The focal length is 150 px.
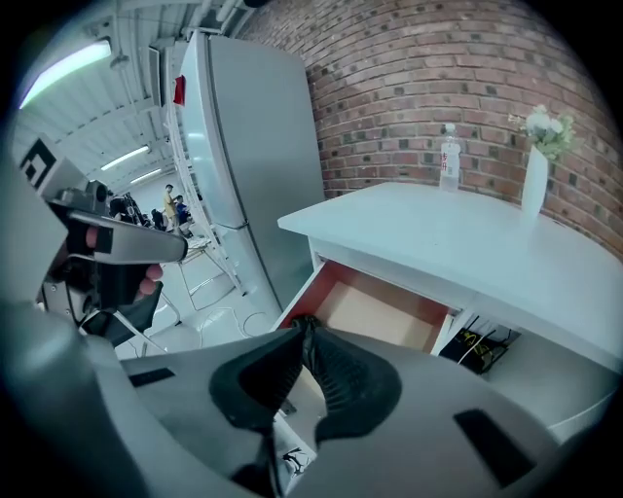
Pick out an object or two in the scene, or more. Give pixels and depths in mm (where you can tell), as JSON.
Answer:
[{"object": "white vase", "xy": [534, 185]}, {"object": "brick wall", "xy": [410, 88]}, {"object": "bottle", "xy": [449, 157]}, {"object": "tall grey fridge", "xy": [258, 146], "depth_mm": 463}, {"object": "white table", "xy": [458, 229]}, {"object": "open drawer", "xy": [381, 314], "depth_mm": 313}]

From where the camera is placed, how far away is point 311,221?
0.838ft

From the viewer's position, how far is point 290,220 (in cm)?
27.6

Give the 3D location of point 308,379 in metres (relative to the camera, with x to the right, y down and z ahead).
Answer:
(-0.005, 0.307, 0.298)

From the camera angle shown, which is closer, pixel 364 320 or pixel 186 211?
pixel 364 320

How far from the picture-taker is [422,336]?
242mm

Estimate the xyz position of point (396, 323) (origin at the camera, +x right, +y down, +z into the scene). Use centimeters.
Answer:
(19.3, 15.4, 28.6)

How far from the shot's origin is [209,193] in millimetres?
558

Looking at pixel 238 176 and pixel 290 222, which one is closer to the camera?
pixel 290 222

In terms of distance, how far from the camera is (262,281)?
2.194 ft

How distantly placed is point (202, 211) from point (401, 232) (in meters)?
1.03

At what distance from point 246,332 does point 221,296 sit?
1.625ft

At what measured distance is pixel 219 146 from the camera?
0.37 metres

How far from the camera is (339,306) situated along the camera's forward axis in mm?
371

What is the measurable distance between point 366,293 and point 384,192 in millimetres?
309

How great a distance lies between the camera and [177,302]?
45.48 inches

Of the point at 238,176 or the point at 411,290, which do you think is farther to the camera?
the point at 238,176

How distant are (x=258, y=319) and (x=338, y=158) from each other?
1.13 m
